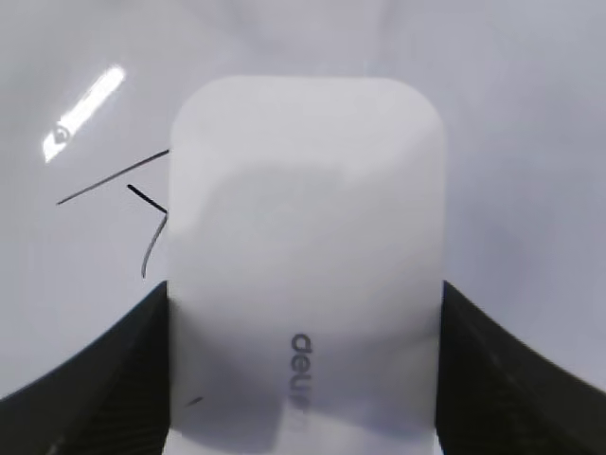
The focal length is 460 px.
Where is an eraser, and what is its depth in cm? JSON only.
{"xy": [308, 218], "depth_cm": 10.0}
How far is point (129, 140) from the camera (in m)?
0.241
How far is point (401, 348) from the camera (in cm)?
10.2
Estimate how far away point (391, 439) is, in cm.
10.4
